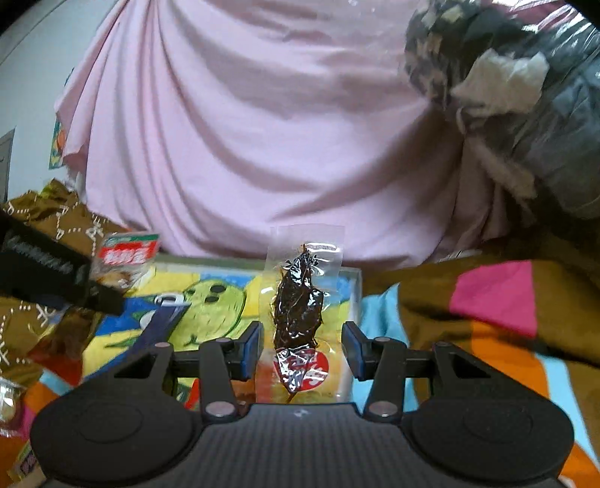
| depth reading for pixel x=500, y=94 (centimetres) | 18.7 |
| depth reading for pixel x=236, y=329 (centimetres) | 30.1 |
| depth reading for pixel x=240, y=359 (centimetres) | 9.4 |
